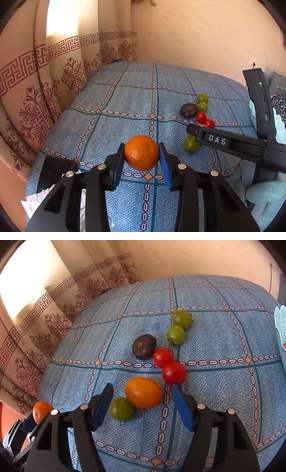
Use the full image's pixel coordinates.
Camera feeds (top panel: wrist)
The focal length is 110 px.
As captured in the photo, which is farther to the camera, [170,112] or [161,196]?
[170,112]

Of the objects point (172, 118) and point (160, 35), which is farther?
point (160, 35)

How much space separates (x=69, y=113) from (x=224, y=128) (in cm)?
38.9

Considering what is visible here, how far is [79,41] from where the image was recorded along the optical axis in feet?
0.851

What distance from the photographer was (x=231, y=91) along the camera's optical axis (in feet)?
1.164

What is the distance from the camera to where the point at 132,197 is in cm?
12.6

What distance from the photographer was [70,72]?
29.0 cm

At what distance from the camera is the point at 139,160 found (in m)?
0.097

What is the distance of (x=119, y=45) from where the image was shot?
0.649 meters

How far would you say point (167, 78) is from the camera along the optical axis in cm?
38.2

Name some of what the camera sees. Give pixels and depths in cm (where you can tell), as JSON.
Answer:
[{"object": "blue checked cloth", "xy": [125, 100], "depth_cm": 28.1}, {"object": "dark phone", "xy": [53, 171]}]

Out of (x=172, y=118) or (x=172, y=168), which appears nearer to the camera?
(x=172, y=168)

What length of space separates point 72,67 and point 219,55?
133.9cm

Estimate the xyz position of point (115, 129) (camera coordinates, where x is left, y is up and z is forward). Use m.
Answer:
(0.052, -0.023, 0.215)

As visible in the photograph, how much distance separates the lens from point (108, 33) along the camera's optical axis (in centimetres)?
45.5

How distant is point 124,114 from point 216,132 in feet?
0.626

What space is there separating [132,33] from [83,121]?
103.7cm

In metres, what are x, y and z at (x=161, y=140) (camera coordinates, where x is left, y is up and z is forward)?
(-0.036, -0.042, 0.200)
